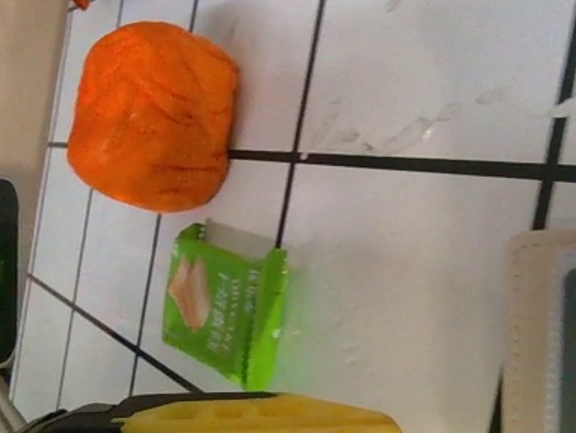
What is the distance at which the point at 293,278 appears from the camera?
0.679 ft

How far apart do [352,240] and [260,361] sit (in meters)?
0.053

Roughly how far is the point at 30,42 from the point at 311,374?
0.448 metres

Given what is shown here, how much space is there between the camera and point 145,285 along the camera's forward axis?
0.299m

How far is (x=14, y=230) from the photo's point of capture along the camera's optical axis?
0.141 metres

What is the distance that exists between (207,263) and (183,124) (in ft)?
0.174

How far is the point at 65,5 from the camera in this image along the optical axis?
46.9 centimetres

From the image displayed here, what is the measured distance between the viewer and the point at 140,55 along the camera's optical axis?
22.7cm

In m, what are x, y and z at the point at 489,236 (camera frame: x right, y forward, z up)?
(0.051, 0.148, -0.005)

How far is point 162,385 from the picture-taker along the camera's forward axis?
0.272 meters

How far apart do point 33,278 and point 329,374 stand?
33.2 cm

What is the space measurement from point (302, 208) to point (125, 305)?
0.147m

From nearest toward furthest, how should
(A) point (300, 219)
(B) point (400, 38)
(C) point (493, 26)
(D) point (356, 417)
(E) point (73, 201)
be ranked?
(D) point (356, 417), (C) point (493, 26), (B) point (400, 38), (A) point (300, 219), (E) point (73, 201)

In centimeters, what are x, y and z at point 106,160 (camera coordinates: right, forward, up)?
(-6.8, 23.0, 2.1)

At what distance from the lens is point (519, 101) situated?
0.484 feet

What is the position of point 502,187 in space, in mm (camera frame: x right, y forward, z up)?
(54, 147, 7)

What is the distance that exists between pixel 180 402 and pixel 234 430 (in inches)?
1.10

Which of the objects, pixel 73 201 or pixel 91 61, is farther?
pixel 73 201

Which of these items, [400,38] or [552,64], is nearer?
[552,64]

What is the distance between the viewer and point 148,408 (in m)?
0.143

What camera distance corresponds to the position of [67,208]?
0.408 meters

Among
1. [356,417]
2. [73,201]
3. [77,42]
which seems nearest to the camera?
[356,417]

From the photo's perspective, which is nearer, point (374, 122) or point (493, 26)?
point (493, 26)
